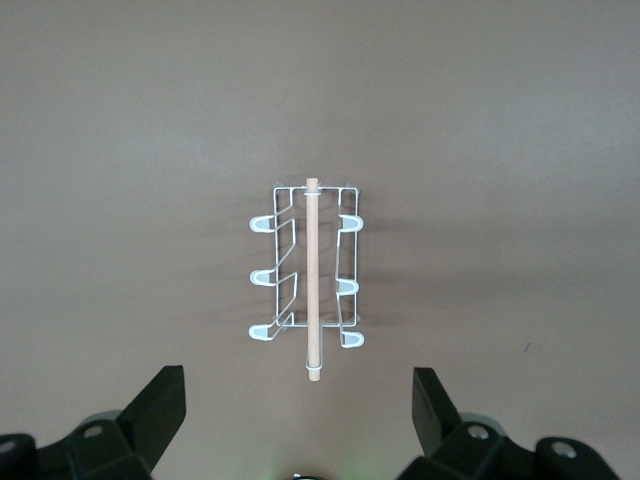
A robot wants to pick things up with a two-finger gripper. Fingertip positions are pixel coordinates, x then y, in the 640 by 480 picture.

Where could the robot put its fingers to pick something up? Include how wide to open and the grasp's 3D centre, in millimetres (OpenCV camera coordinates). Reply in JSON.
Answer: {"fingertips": [[300, 280], [325, 280]], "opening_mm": 32, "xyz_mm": [-13, 45, 489]}

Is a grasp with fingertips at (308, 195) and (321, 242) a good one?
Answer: No

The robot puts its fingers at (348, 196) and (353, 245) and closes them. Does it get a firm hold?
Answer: Yes

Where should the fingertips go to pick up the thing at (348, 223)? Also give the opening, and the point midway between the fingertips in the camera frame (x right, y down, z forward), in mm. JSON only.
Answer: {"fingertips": [[348, 204], [351, 236]], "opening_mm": 42, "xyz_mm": [36, -32, 518]}

